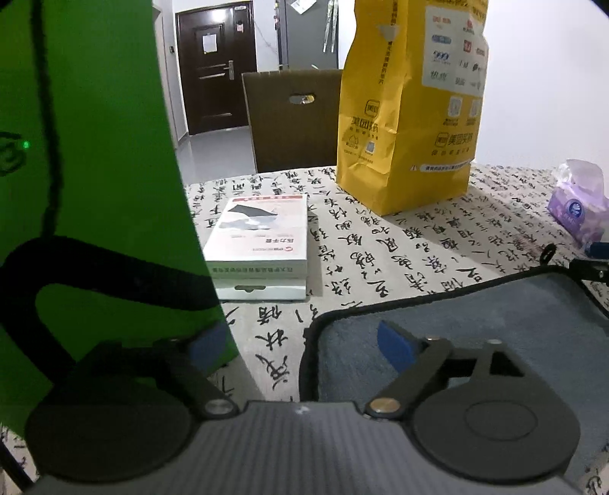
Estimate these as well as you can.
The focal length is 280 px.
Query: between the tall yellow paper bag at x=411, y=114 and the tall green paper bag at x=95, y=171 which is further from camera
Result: tall yellow paper bag
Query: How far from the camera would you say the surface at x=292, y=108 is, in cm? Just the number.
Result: 90
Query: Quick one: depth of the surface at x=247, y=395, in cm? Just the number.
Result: 16
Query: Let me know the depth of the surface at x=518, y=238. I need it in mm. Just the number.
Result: 292
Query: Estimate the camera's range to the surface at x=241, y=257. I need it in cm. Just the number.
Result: 24
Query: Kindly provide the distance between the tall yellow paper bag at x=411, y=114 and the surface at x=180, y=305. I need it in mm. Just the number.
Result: 274
